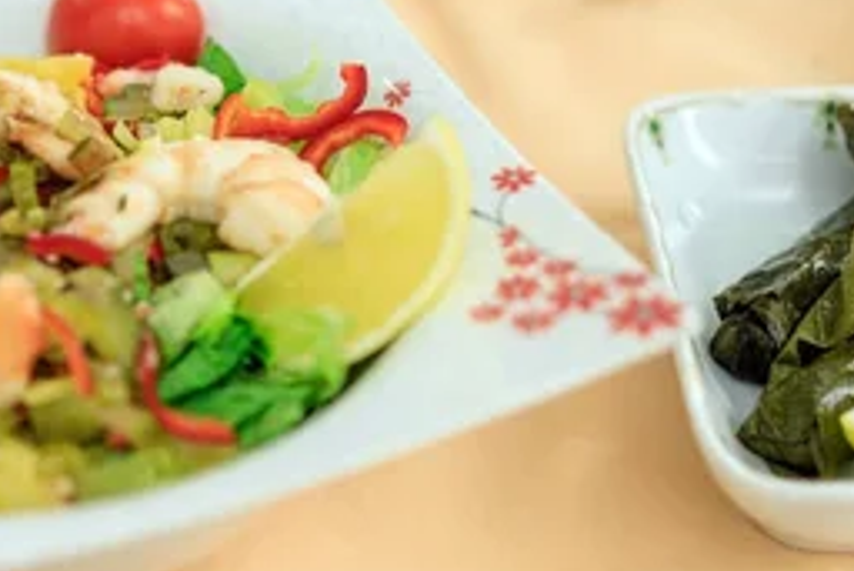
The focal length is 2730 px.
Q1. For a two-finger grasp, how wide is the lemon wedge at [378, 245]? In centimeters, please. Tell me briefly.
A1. Just about 2.8 cm.

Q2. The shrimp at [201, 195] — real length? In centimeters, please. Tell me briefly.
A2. Roughly 5.5 cm at its longest.

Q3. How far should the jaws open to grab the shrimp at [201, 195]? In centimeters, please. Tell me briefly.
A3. About 2.3 cm, judging by the image.

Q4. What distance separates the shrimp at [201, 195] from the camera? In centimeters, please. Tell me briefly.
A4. Somewhere near 58.0 cm.

